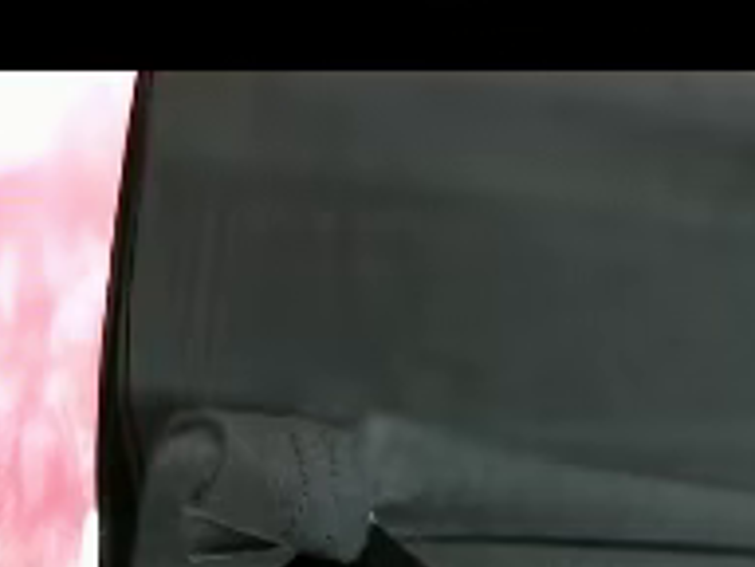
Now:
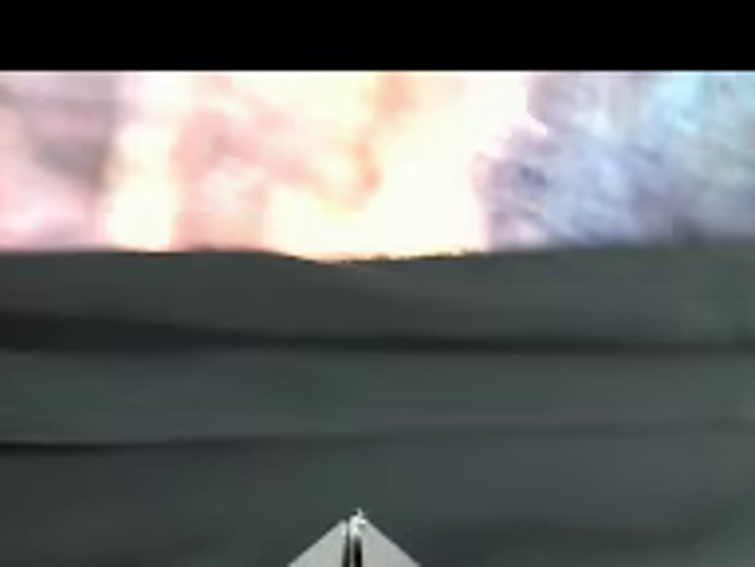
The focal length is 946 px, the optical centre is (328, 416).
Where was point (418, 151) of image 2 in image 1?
out of view
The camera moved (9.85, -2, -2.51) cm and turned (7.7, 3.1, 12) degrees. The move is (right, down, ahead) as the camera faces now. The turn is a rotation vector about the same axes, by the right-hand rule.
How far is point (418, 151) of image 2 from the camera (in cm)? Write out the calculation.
Match in image 1: out of view, so can't triangulate
Estimated depth ≈ 29.9 cm
